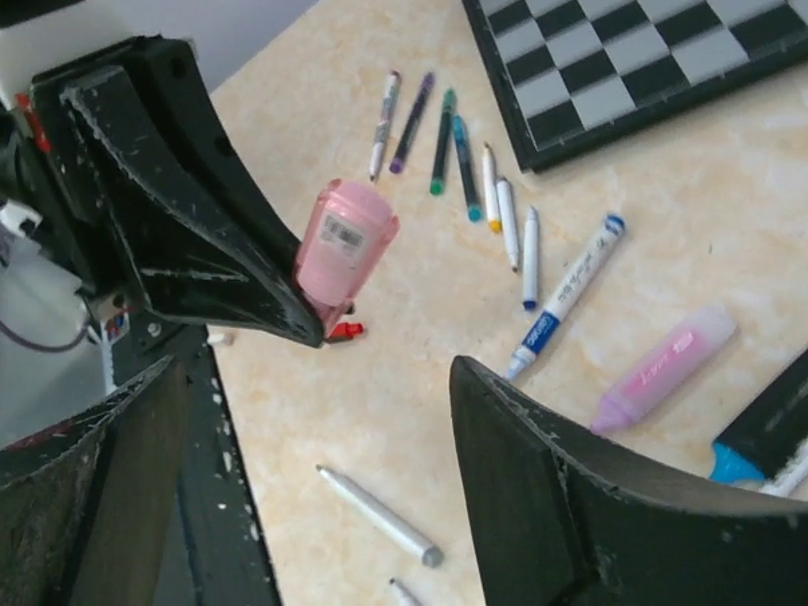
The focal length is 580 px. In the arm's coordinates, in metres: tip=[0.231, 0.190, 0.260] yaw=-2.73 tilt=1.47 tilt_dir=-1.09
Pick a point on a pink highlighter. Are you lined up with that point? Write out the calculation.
Pink highlighter: pixel (700, 335)
Spot straight below the gripper: (544, 533)
Gap right in the image: about 0.110 m
Gap up in the image: about 0.094 m
Image right, in the arm's axes = (cos(yaw), sin(yaw)) = (cos(-2.73), sin(-2.73)) = (-0.916, -0.400)
Image up, in the arm's axes = (-sin(yaw), cos(yaw)) = (0.400, -0.916)
Move = gap right * image right + gap up * image up = 0.110 * (-0.916, -0.400) + 0.094 * (0.400, -0.916) = (-0.063, -0.130) m
New position = tip + move = (0.231, 0.190) + (-0.063, -0.130) = (0.168, 0.060) m
Length of the move = sqrt((-0.063)^2 + (-0.130)^2) = 0.144 m
Lined up (within 0.02 m)? 0.144 >= 0.02, so no
